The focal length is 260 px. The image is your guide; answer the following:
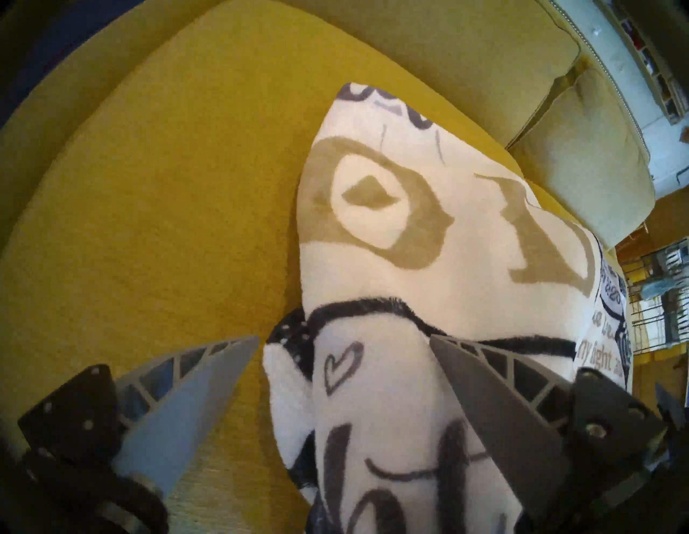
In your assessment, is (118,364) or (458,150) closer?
(118,364)

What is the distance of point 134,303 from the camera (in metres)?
0.143

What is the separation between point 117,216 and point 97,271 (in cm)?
3.9

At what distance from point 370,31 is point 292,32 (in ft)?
0.533

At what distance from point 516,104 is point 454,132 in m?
0.229

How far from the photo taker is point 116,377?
127mm

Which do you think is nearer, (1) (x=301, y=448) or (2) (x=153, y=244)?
(1) (x=301, y=448)

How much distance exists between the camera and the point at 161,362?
7.6cm

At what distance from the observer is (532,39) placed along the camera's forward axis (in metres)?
0.354

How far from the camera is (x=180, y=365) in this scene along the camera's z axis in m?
0.079

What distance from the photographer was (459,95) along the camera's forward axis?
0.439 meters

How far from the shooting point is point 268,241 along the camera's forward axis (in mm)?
190

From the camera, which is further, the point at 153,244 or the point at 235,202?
the point at 235,202

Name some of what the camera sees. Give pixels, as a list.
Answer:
- blanket (391, 231)

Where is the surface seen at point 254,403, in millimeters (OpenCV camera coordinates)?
(-55, 84, 154)

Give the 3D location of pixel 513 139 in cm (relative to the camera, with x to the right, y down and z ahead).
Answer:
(37.7, -28.7, 52.7)

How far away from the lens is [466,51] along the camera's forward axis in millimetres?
383

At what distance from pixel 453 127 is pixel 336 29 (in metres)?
0.227
